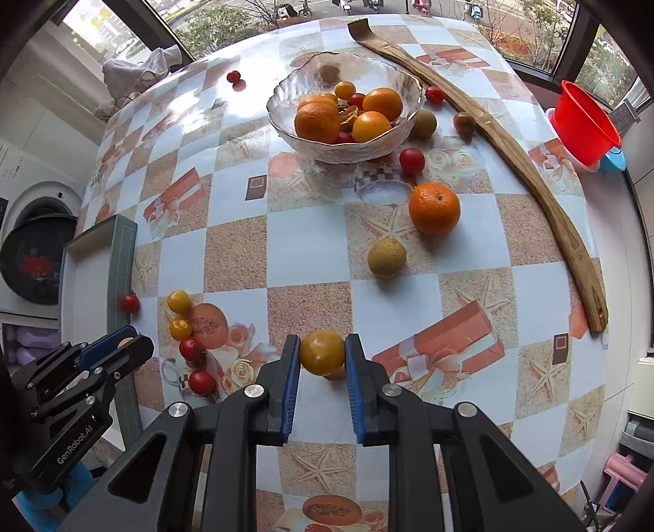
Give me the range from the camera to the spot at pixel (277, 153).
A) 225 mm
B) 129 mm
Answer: A)
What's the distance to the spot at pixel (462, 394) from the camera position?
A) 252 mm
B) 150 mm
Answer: B)
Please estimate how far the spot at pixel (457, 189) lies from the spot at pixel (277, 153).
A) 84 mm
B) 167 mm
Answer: B)
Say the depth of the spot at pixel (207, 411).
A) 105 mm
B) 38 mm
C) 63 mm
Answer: C)
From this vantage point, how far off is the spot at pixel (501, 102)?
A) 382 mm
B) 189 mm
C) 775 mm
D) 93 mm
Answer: B)
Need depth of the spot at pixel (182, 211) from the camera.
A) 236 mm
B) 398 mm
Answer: A)
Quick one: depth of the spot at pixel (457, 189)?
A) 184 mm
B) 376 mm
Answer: A)
